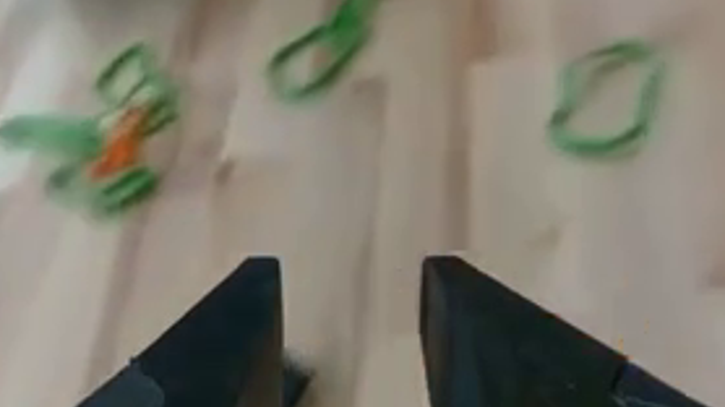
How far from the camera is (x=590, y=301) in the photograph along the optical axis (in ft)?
1.113

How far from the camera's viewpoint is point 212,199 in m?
0.429

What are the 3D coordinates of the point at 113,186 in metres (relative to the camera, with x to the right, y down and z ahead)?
(-0.137, -0.009, 0.452)

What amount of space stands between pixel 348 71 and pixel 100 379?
205 millimetres

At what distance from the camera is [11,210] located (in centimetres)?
47.0

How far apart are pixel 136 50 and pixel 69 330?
20.3 centimetres

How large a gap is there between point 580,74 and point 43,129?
12.33 inches

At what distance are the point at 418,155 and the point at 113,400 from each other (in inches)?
13.70

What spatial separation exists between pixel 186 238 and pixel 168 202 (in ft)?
0.099

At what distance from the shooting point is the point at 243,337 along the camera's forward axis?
8.1 centimetres

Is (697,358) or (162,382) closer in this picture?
(162,382)

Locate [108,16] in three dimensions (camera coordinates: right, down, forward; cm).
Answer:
(-17.7, -12.9, 56.4)

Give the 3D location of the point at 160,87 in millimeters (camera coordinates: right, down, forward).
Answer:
(-123, -70, 497)

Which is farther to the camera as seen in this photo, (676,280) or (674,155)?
(674,155)

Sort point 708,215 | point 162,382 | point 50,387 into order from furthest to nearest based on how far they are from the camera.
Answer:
1. point 50,387
2. point 708,215
3. point 162,382

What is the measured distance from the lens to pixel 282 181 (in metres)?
0.424

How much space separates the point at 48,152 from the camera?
49.0 centimetres

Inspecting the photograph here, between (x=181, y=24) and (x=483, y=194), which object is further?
(x=181, y=24)

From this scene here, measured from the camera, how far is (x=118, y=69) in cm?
52.2

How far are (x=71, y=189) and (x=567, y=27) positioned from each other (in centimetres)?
28.1

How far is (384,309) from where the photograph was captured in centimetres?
36.2

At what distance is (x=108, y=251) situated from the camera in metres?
0.428

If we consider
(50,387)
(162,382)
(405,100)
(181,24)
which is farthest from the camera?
(181,24)
